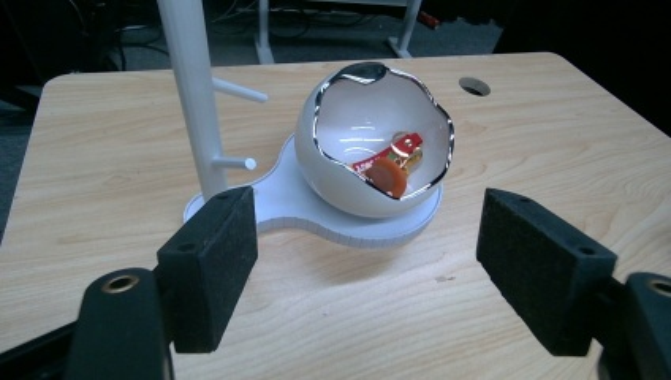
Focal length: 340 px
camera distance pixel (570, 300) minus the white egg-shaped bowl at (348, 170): -7 inches.
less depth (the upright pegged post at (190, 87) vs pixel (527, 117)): The upright pegged post at (190, 87).
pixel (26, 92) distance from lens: 47 inches.
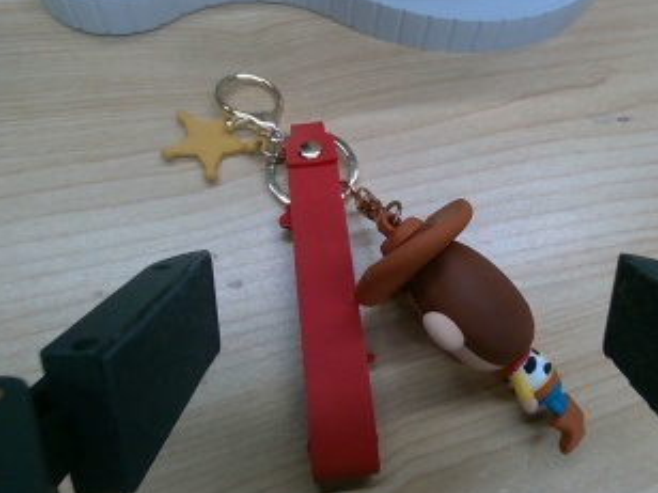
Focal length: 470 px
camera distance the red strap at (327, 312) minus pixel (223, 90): -2 inches.
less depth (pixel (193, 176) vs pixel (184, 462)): Pixel (184, 462).
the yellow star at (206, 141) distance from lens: 6 inches.
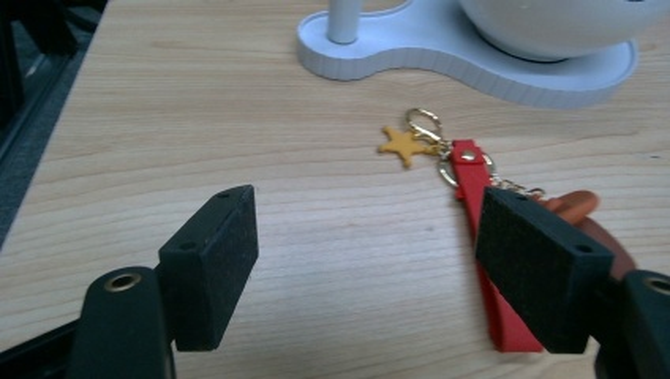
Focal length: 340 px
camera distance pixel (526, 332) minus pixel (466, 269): -1 inch.
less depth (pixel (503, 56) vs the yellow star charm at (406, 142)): The yellow star charm at (406, 142).
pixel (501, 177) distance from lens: 7 inches.
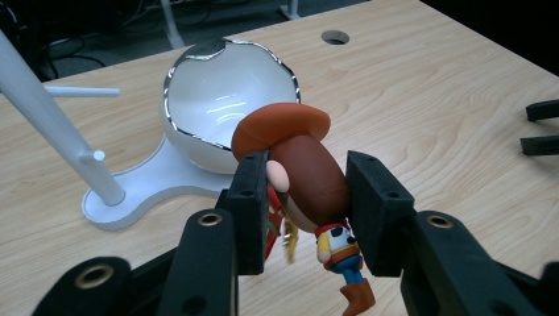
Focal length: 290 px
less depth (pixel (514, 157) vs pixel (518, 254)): Pixel (518, 254).
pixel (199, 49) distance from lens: 10 inches.
